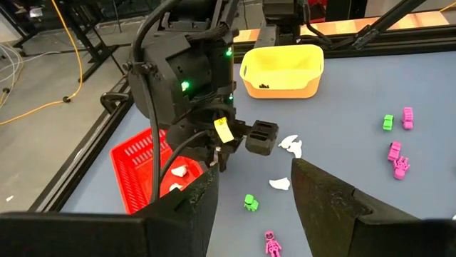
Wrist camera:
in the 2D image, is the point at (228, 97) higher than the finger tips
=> yes
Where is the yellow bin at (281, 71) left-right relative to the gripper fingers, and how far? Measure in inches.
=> right: 4.0 inches
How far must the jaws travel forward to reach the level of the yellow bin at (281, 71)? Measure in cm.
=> 43.1 centimetres
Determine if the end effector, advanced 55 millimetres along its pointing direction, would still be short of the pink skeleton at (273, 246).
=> yes
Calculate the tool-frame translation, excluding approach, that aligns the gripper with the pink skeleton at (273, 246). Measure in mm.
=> right: 43 millimetres / down: 176 millimetres
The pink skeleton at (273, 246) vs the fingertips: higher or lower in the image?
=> lower
